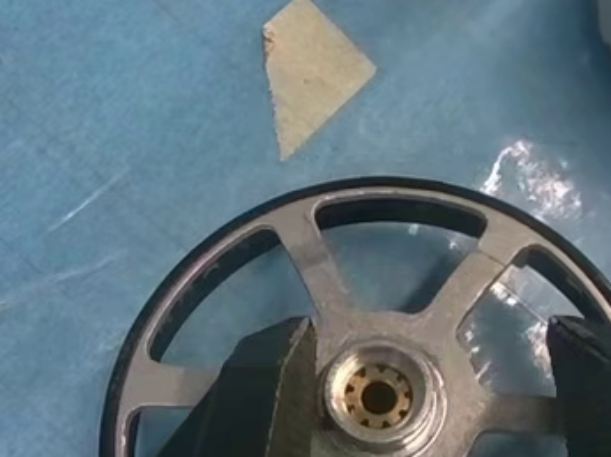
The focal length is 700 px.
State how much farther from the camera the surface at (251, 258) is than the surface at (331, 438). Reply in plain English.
I'd say 3.3 cm.
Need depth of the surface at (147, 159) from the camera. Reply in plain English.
The camera is 13.7 cm from the surface at (147, 159).
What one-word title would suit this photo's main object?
Wheel
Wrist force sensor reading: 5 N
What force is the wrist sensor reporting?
The wrist sensor is reporting a force of 5 N.
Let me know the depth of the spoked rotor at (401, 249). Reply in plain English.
Somewhere near 13.3 cm.
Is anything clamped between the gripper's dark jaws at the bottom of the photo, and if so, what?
Nothing clearly; the jaws are apart
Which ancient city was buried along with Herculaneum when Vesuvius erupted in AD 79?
Pompeii was buried by the eruption of Vesuvius in AD 79.
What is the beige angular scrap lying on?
The beige scrap is lying on a blue surface.
